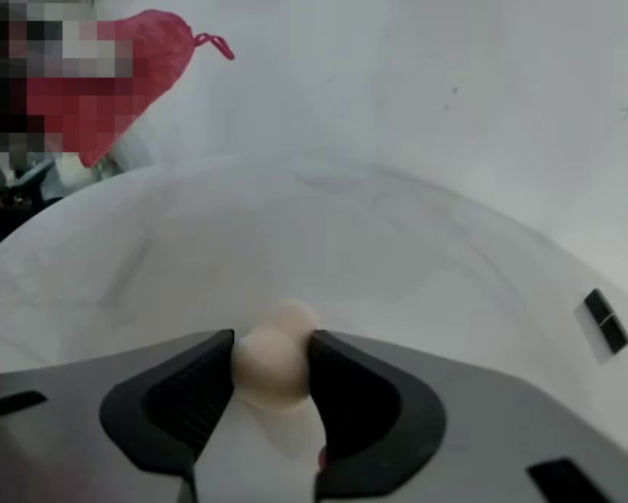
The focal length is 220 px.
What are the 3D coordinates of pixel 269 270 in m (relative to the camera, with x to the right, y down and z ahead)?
(-0.035, 0.016, 0.176)

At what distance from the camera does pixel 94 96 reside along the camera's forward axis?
0.08 metres

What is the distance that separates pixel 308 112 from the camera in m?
0.37

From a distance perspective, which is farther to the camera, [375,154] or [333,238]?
[375,154]

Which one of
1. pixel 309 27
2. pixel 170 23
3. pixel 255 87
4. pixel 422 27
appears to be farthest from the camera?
pixel 255 87

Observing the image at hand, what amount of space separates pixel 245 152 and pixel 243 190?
0.33 metres

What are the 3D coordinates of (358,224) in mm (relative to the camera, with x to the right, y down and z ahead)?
(46, -27, 231)

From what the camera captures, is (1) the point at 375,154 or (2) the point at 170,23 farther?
(1) the point at 375,154

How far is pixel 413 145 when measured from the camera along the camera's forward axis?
0.31 meters

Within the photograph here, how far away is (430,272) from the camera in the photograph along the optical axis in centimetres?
19.6

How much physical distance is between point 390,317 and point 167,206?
0.24m

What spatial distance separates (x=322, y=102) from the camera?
1.142ft

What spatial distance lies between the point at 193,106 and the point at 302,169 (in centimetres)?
53.3

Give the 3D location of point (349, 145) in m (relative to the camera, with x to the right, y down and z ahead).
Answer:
(0.067, -0.184, 0.369)

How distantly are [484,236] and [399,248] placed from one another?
12.6cm

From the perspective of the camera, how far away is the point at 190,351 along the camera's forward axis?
8.1cm

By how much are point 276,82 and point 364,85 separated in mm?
189

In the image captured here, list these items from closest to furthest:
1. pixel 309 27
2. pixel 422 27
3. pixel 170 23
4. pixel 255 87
pixel 170 23 < pixel 422 27 < pixel 309 27 < pixel 255 87

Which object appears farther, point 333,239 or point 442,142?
point 442,142

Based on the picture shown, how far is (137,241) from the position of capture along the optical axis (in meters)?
0.17

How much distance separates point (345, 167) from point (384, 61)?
0.17 meters

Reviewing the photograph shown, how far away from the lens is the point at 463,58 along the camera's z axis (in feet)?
0.68

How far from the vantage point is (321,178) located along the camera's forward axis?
0.965ft
